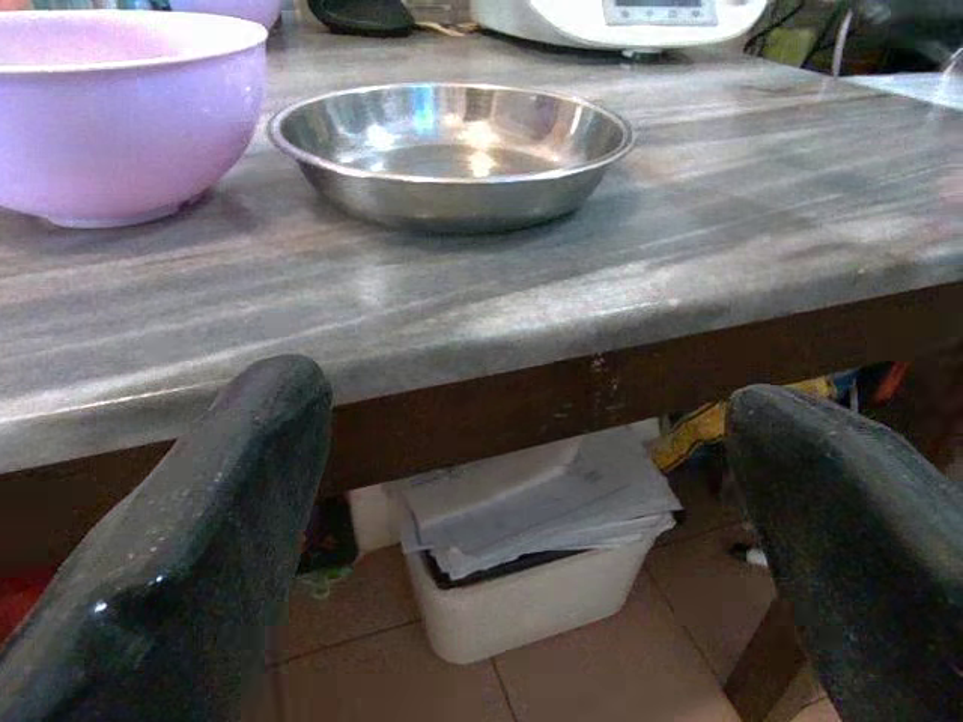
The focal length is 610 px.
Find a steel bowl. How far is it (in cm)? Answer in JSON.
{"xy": [453, 149], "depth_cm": 30.4}
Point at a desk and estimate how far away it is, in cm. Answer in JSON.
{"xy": [497, 303], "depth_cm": 20.7}
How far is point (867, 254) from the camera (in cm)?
24.3
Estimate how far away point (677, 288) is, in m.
0.218
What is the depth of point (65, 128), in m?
0.185
